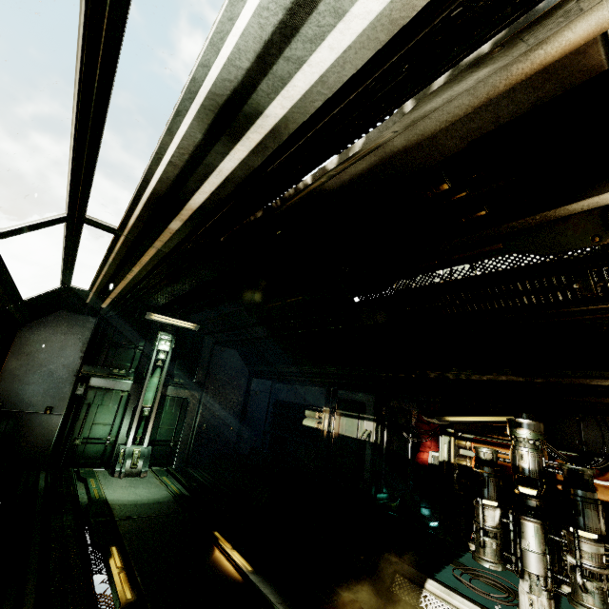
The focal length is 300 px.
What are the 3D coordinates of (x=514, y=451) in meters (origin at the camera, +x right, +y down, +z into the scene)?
(3.01, 2.11, 4.36)

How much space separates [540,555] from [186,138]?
5.96 metres

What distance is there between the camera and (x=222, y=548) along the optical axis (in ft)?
17.3

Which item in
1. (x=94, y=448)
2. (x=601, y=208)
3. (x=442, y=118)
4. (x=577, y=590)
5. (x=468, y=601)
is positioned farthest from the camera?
(x=94, y=448)

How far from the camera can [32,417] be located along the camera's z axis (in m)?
7.77

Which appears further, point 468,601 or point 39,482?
point 39,482

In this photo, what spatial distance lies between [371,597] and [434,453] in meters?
4.06

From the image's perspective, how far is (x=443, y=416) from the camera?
6.04 m

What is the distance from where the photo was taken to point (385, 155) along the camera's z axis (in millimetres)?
2561

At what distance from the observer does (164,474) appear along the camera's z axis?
8766 millimetres

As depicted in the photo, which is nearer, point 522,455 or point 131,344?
point 522,455

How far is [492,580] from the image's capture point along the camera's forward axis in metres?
4.66

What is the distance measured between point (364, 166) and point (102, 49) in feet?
6.45

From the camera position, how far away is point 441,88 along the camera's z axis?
1.77m

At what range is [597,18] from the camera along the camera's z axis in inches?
60.7

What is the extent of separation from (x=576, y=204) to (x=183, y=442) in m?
11.0

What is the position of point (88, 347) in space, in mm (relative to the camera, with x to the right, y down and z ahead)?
(-6182, 1236, 8695)

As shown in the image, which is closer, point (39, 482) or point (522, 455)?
point (522, 455)

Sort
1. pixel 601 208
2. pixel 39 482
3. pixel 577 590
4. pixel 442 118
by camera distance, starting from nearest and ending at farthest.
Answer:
pixel 442 118
pixel 601 208
pixel 577 590
pixel 39 482

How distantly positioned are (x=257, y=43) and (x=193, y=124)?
626 millimetres

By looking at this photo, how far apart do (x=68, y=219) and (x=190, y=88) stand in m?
2.31

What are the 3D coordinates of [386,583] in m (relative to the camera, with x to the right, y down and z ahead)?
(1.26, 4.26, 4.65)

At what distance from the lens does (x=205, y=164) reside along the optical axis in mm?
2023
